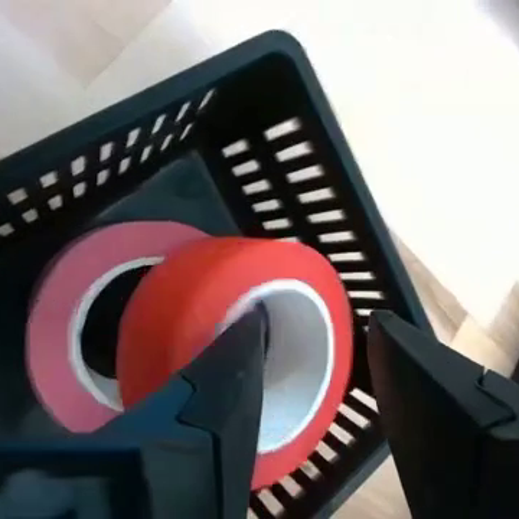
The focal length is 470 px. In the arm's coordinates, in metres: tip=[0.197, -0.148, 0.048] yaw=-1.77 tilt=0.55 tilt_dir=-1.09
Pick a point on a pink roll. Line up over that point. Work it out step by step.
Pink roll: at (75, 339)
Where the gripper would land: (301, 329)
Gap right in the image ≈ -0.053 m
Gap up in the image ≈ -0.002 m
Image right, in the arm's axes = (cos(yaw), sin(yaw)) = (cos(-1.77), sin(-1.77)) = (-0.198, -0.980)
Image up, in the arm's axes = (-sin(yaw), cos(yaw)) = (0.980, -0.198)
Move = gap right · image right + gap up · image up = -0.053 · (-0.198, -0.980) + (-0.002) · (0.980, -0.198) = (0.009, 0.052) m
New position = tip + move = (0.197, -0.148) + (0.009, 0.052) = (0.206, -0.096) m
Distance to move = √(0.009² + 0.052²) = 0.053 m
Lined up before moving (within 0.02 m)? 0.053 ≥ 0.02, so no
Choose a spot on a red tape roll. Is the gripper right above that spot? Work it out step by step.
Red tape roll: at (257, 289)
Where the gripper would land: (301, 329)
Gap right in the image ≈ -0.014 m
Gap up in the image ≈ 0.012 m
Image right, in the arm's axes = (cos(yaw), sin(yaw)) = (cos(-1.77), sin(-1.77)) = (-0.198, -0.980)
Image up, in the arm's axes = (-sin(yaw), cos(yaw)) = (0.980, -0.198)
Move = gap right · image right + gap up · image up = -0.014 · (-0.198, -0.980) + 0.012 · (0.980, -0.198) = (0.015, 0.011) m
New position = tip + move = (0.197, -0.148) + (0.015, 0.011) = (0.212, -0.137) m
Distance to move = √(0.015² + 0.011²) = 0.019 m
Lined up (within 0.02 m)? 0.019 < 0.02, so yes
